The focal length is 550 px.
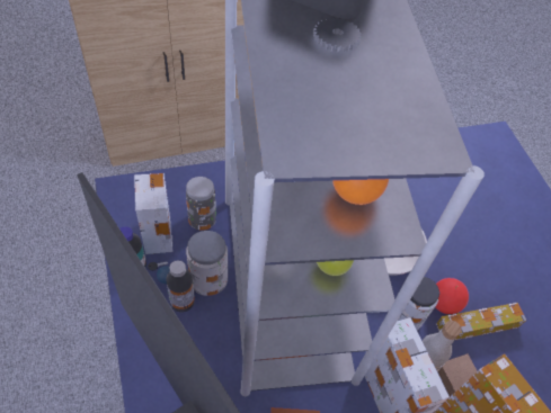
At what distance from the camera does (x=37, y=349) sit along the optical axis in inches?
75.52

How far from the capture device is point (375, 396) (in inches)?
42.48

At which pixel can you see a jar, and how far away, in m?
(201, 203), 1.228 m

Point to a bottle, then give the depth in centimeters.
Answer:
(180, 287), 109.9 centimeters

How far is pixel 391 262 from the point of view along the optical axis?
4.249ft

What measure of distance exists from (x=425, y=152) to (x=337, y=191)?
0.548 ft

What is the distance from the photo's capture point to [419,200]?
4.677 feet

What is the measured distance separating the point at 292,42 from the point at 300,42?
0.033ft

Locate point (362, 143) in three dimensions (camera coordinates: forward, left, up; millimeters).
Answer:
(603, -96, 69)

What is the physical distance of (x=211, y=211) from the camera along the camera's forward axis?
126.7 centimetres

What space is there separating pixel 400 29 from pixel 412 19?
0.105ft

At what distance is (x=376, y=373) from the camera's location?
1048mm

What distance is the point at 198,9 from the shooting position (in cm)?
198.9

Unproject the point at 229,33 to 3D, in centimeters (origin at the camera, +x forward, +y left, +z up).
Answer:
(98.3, 7.9, 29.9)

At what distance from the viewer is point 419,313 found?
1.103 meters
